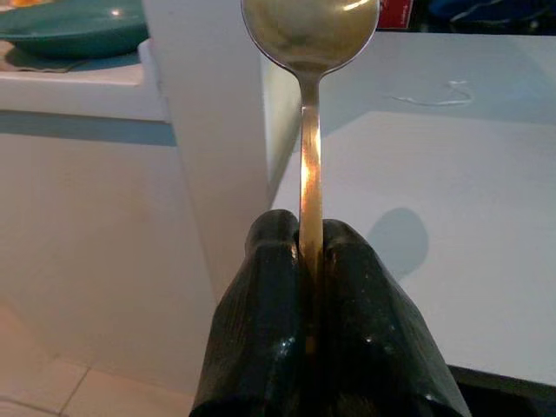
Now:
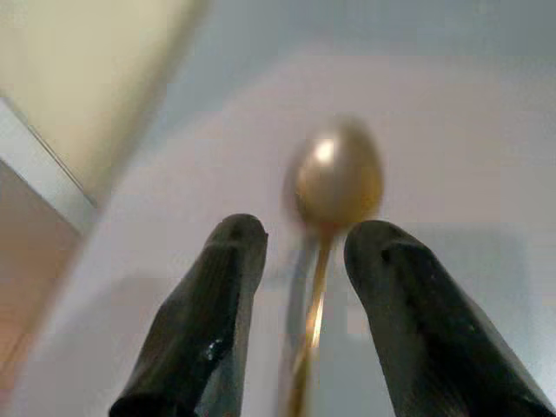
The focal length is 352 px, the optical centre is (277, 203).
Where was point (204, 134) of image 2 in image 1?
[335, 135]
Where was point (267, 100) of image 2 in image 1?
[365, 122]
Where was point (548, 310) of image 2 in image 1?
[522, 189]
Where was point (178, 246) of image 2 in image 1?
[336, 171]
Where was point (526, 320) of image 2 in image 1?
[511, 192]
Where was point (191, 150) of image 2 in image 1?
[330, 140]
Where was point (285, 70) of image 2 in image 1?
[371, 111]
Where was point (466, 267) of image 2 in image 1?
[480, 175]
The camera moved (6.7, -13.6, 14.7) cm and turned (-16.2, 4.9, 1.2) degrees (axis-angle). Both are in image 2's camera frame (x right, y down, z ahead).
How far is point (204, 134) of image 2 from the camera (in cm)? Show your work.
In image 1: (335, 135)
Lens distortion: small
Corrected for the turn = (335, 135) rotated by (16.2, -4.9, -1.2) degrees = (306, 23)
Disparity in y = 23 − 134 = -111 px
Pixels from centre = 23 − 203 = -180 px
Depth = (focal length × move down − pixels from centre × move ahead) / disparity = (352 × (-13.6) − (-180) × 14.7) / (-111) = (-4787.2 − (-2646)) / (-111) = -2141.2 / (-111) = 19.3 cm
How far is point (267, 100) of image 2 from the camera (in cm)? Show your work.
In image 1: (365, 122)
Lens distortion: small
Corrected for the turn = (365, 122) rotated by (16.2, -4.9, -1.2) degrees = (339, 8)
Disparity in y = 8 − 100 = -92 px
Pixels from centre = 8 − 203 = -195 px
Depth = (focal length × move down − pixels from centre × move ahead) / disparity = (352 × (-13.6) − (-195) × 14.7) / (-92) = (-4787.2 − (-2866.5)) / (-92) = -1920.7 / (-92) = 20.9 cm
